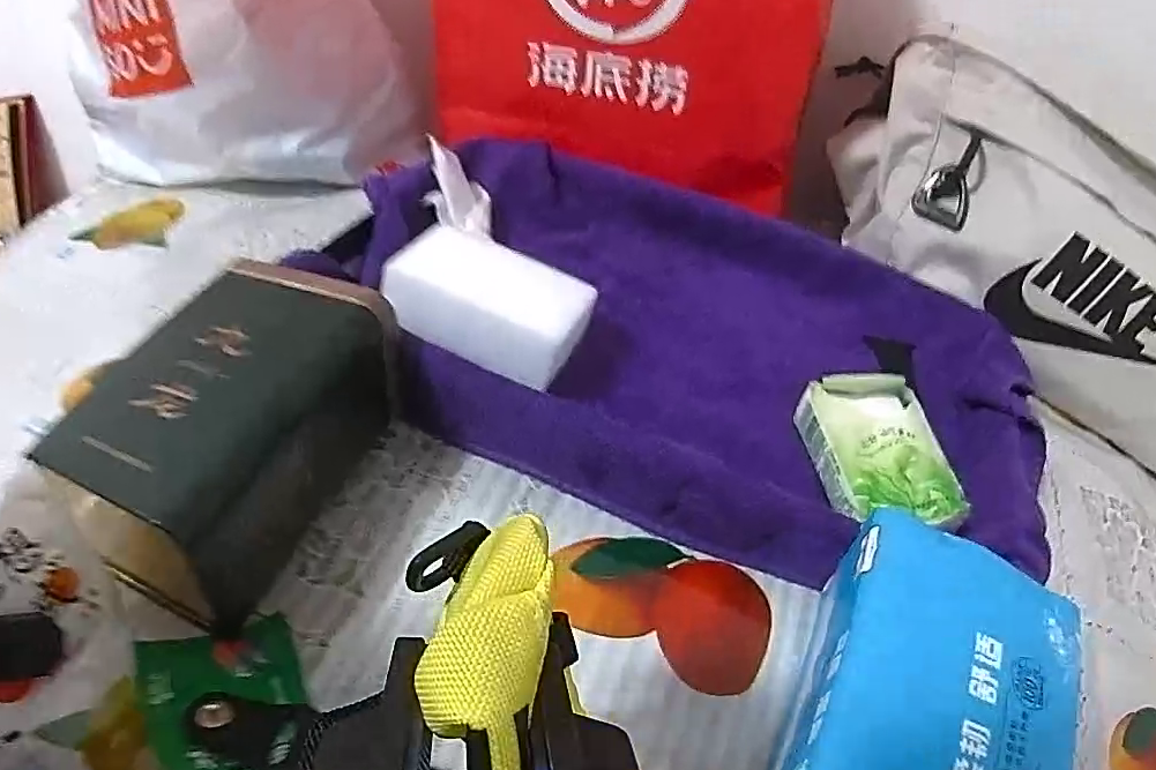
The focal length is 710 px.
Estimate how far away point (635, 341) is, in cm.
32.8
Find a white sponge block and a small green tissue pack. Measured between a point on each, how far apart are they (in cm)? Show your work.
White sponge block: at (489, 306), depth ≈ 27.9 cm
Small green tissue pack: at (882, 447), depth ≈ 25.2 cm
Offset across the image ≈ 16.8 cm
Depth offset = 27.9 − 25.2 = 2.7 cm
Distance = √(offset across the image² + depth offset²) = √(16.8² + 2.7²) = 17.0 cm
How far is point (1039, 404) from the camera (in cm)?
32.3
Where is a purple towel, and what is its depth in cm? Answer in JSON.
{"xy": [705, 365], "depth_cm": 31.9}
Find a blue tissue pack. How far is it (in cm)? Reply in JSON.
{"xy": [936, 722], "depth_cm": 14.6}
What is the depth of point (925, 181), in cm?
31.7
